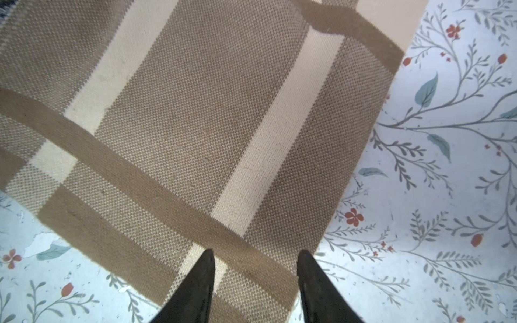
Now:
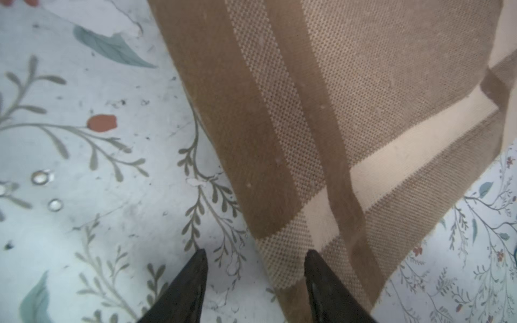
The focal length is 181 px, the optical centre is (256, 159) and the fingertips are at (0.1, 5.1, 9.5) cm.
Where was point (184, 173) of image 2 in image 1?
[115, 288]
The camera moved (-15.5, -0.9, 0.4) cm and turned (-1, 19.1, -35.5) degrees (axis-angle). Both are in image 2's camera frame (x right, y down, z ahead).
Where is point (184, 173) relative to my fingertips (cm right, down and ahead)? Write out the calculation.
Match in image 1: (115, 288)
Lens distortion: small
Corrected for the turn = (115, 288) rotated by (1, -19.1, 35.5) degrees = (-110, 166)
Disparity in x = -110 - 184 = -294 px
Pixels from centre = -110 - 256 = -366 px
Depth = (focal length * move right - pixels from centre * move ahead) / disparity = (181 * (-15.5) - (-366) * 0.4) / (-294) = (-2805.5 - (-146.4)) / (-294) = -2659.1 / (-294) = 9.0 cm
Right of the camera = (x - centre x) * depth / focal length = (184 - 256) * 9.0 / 181 = -3.6 cm
Down from the camera = (y - centre y) * depth / focal length = (173 - 159) * 9.0 / 181 = 0.7 cm
Offset = (right, down, depth) - fingertips = (-3.6, 0.7, 9.0) - (0.1, 5.1, 9.5) = (-3.7, -4.4, -0.5) cm
Between the fingers? no
